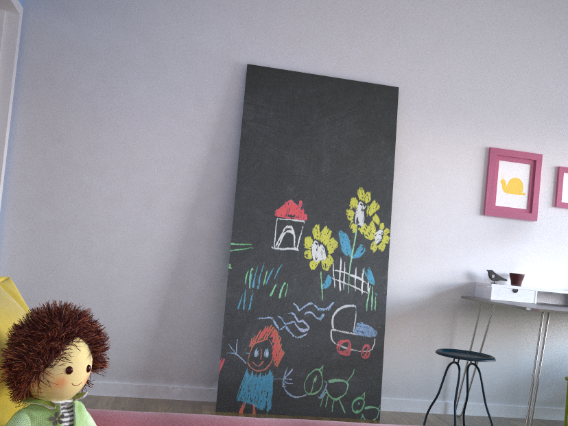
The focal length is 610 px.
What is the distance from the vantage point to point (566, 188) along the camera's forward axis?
4.04m

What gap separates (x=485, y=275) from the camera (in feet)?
12.8

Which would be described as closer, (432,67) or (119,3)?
(119,3)

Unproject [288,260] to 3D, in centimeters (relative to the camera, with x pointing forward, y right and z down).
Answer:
(352, 3, 28)

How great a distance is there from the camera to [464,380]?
3843mm

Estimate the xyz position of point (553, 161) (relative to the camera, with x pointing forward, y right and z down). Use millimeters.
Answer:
(4035, 1778, -338)

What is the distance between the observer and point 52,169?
11.3ft

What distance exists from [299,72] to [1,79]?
5.51ft

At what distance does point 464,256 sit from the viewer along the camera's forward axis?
12.7ft

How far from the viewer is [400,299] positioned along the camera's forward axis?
3.79 meters

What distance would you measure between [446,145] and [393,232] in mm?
664

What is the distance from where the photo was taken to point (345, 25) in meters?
3.82

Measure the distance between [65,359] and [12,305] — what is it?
1.12 feet

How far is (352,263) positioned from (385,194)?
47 centimetres

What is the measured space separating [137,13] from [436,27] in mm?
1861

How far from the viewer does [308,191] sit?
361cm

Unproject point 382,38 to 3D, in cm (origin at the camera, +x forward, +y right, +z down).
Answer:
(386, 62, -110)

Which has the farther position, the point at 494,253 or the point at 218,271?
the point at 494,253

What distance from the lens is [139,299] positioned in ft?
11.5

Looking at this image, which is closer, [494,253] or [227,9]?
[227,9]

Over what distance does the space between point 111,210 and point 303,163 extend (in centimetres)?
115
